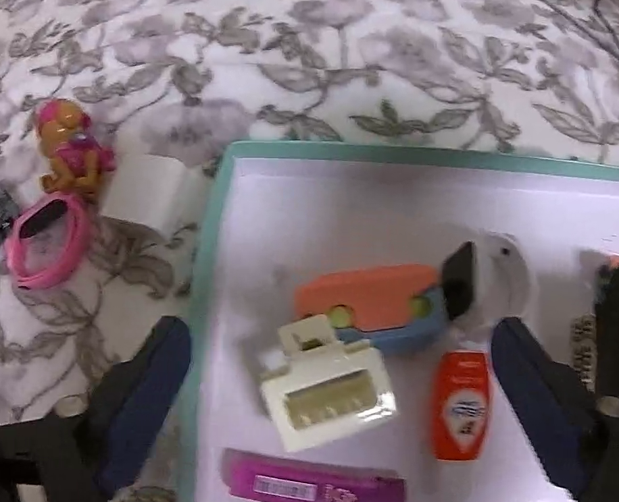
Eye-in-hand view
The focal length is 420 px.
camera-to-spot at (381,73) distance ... 10.6 in
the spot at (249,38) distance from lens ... 11.3 in
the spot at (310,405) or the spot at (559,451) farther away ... The spot at (310,405)
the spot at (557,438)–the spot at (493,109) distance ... 9.8 in
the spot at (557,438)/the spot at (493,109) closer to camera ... The spot at (557,438)
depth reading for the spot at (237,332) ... 8.2 in
